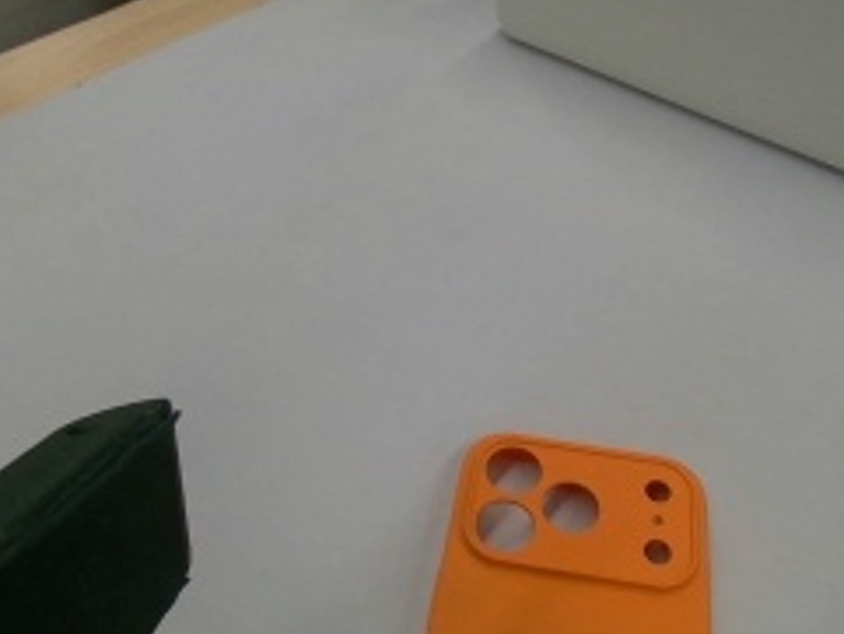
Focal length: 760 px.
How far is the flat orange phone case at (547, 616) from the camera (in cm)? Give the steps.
Actual size ≈ 7.5 cm
Edge pixels: (432, 616), (709, 616)
Apparent size = 709 - 432 = 277 px
Distance = focal length * actual size / apparent size = 760 * 7.5 / 277 = 20.6 cm
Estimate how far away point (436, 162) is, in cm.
34.8
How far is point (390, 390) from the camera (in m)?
0.264
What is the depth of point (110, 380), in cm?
26.2
